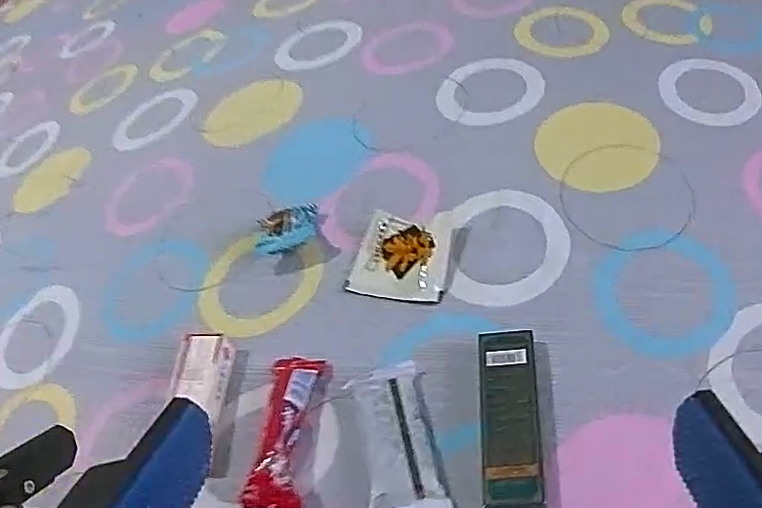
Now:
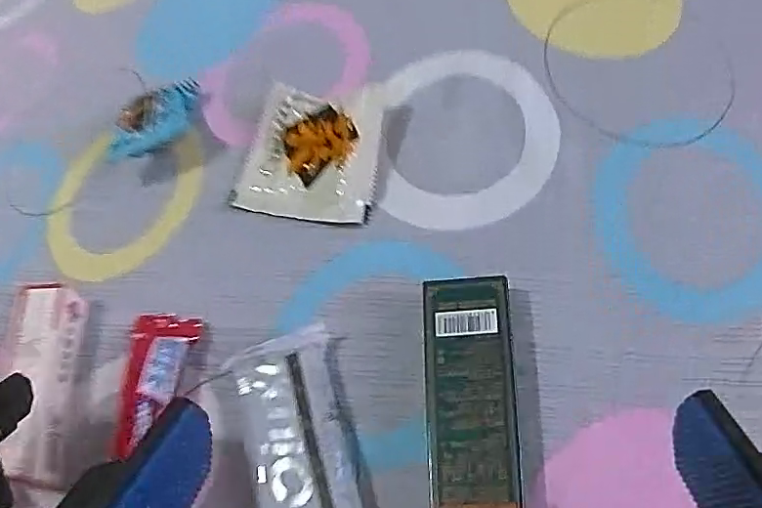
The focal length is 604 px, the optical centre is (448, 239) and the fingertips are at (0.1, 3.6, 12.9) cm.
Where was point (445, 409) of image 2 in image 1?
[492, 408]
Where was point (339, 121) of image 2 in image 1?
[422, 236]
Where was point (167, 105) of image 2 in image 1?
[299, 220]
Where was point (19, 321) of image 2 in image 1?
[185, 357]
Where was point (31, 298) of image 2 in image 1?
[194, 342]
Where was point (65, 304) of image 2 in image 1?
[221, 348]
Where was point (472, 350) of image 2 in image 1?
[509, 373]
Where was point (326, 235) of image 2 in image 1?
[413, 309]
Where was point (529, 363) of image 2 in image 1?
[548, 385]
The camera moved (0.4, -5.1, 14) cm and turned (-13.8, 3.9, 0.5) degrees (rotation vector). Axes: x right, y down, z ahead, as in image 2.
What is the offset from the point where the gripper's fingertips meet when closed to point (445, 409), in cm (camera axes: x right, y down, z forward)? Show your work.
Same point in image 1: (492, 408)
Lens distortion: small
Without the rotation = (492, 408) rotated by (13.8, -3.9, -0.5) degrees = (451, 258)
Disparity in y = 258 - 409 = -151 px
Pixels from centre = 258 - 239 = 19 px
Depth = (focal length * move down - pixels from centre * move ahead) / disparity = (604 * (-5.1) - 19 * 14) / (-151) = (-3080.4 - 266) / (-151) = -3346.4 / (-151) = 22.2 cm
Right of the camera: about -0.1 cm
Down from the camera: about 6.5 cm
Offset = (right, down, depth) - fingertips = (-0.1, 6.5, 22.2) - (0.1, 3.6, 12.9) = (-0.2, 2.9, 9.3) cm
Would the fingertips close on that exact spot? no
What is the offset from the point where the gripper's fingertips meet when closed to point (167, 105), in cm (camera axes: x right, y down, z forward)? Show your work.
Same point in image 1: (299, 220)
Lens distortion: too large to triangulate
Depth: about 28.9 cm
Right of the camera: about -14.8 cm
Down from the camera: about -7.0 cm
Offset = (right, down, depth) - fingertips = (-14.8, -7.0, 28.9) - (0.1, 3.6, 12.9) = (-14.9, -10.6, 16.0) cm
Would the fingertips close on that exact spot? no
